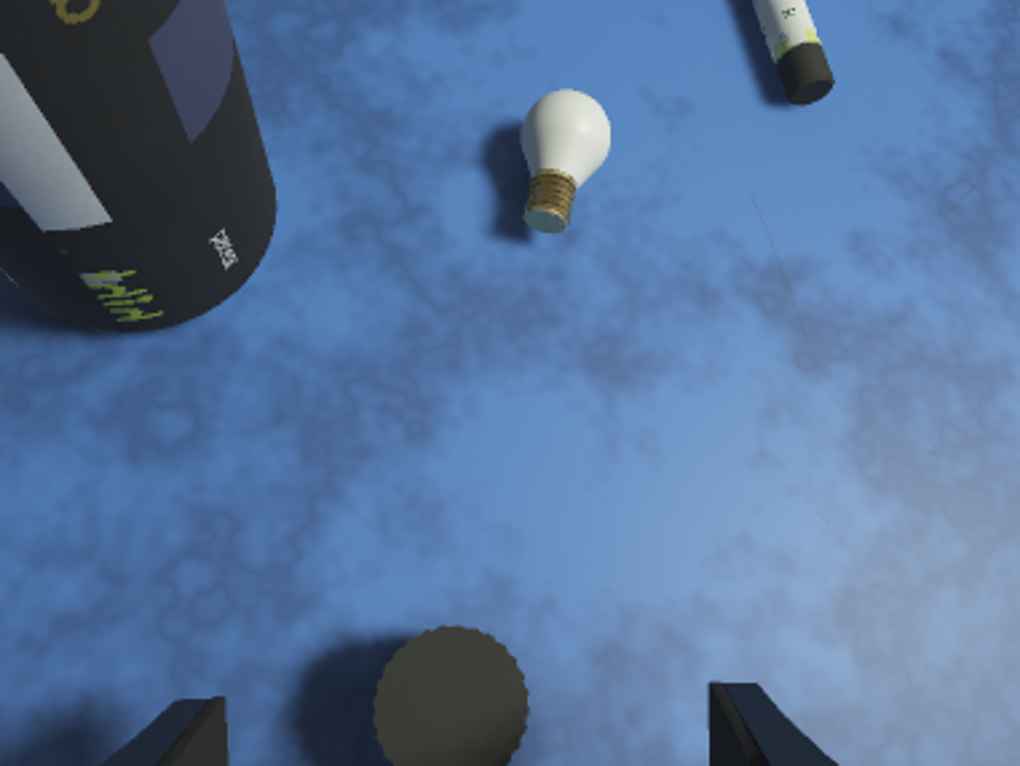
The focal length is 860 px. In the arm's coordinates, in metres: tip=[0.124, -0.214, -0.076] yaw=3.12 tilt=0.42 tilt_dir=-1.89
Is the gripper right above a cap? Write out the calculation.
Cap: pixel (451, 708)
Spot straight below the gripper: (463, 725)
Offset right in the image ≈ -0.002 m
Offset up in the image ≈ 0.003 m
Image right, in the arm's axes = (cos(yaw), sin(yaw)) = (cos(3.12), sin(3.12)) = (-1.000, 0.022)
Image up, in the arm's axes = (-sin(yaw), cos(yaw)) = (-0.022, -1.000)
Move = offset right × image right + offset up × image up = -0.002 × (-1.000, 0.022) + 0.003 × (-0.022, -1.000) = (0.002, -0.003) m
New position = tip + move = (0.124, -0.214) + (0.002, -0.003) = (0.126, -0.217) m
Length of the move = √(0.002² + (-0.003)²) = 0.004 m
Lined up (within 0.02 m)? 0.004 < 0.02, so yes
